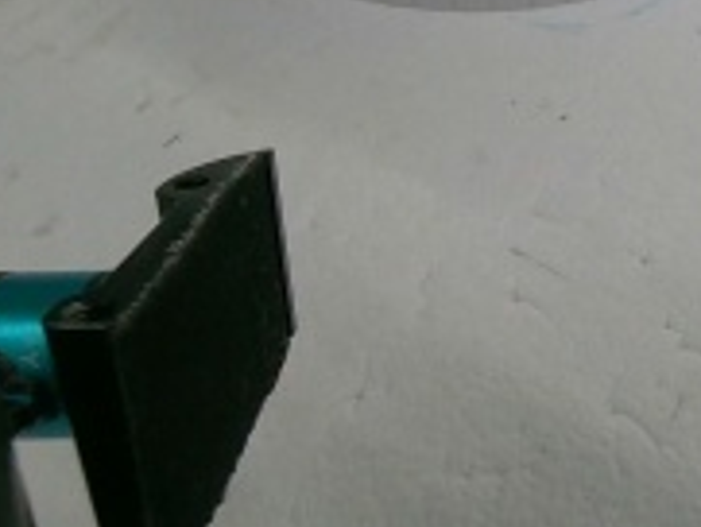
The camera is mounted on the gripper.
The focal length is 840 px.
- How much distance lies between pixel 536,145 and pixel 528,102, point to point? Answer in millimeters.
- The distance is about 14 millimetres.
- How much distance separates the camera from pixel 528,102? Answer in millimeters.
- About 192 millimetres.
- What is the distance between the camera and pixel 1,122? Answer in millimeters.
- Close to 214 millimetres.
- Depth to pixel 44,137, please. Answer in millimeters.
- 209 millimetres, roughly.
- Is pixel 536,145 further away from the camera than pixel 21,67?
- no
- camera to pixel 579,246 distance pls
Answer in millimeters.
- It's 167 millimetres away.
